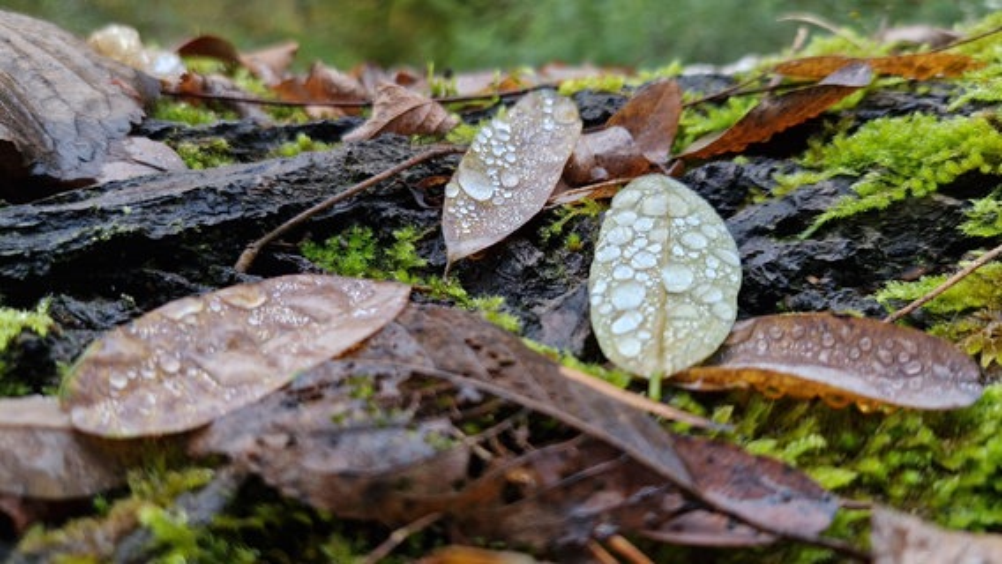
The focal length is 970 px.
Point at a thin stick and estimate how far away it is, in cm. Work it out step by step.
Pixel: (336, 200)
Edges: (233, 267), (463, 147)
Apparent size = √((463 - 233)² + (267 - 147)²) = 259 px
Actual size ≈ 4.3 cm
Distance = focal length · actual size / apparent size = 970 · 4.3 / 259 = 16.1 cm
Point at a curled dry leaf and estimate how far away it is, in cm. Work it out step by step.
Pixel: (219, 353)
Edges: (64, 406), (406, 286)
Apparent size = √((406 - 64)² + (406 - 286)²) = 362 px
Actual size ≈ 4.9 cm
Distance = focal length · actual size / apparent size = 970 · 4.9 / 362 = 13.1 cm
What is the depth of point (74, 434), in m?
0.121
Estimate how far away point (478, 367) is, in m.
0.129
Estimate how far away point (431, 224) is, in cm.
17.8
